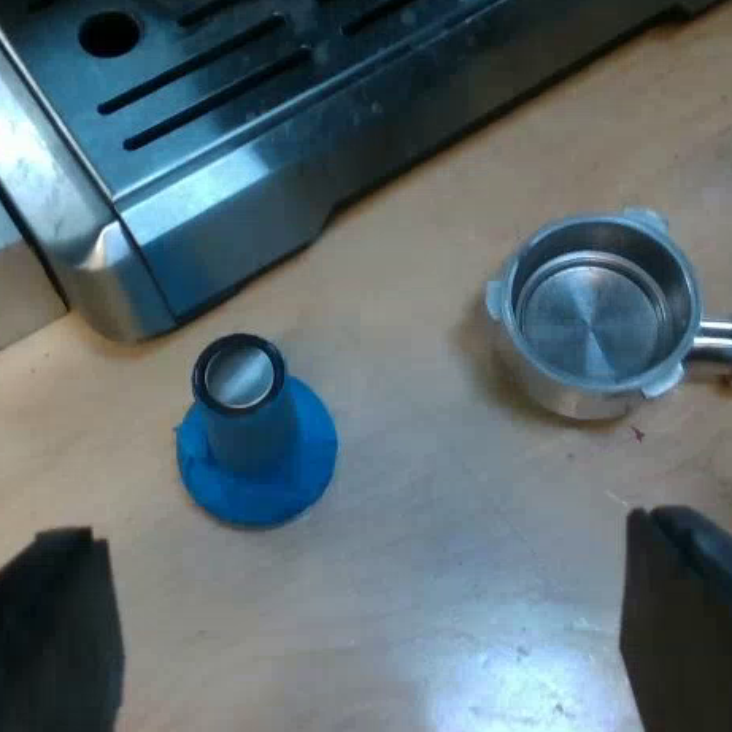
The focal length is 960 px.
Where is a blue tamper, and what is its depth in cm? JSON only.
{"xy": [256, 437], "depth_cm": 26.0}
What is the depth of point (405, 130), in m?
0.316
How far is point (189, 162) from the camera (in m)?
0.289
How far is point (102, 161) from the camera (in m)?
0.288
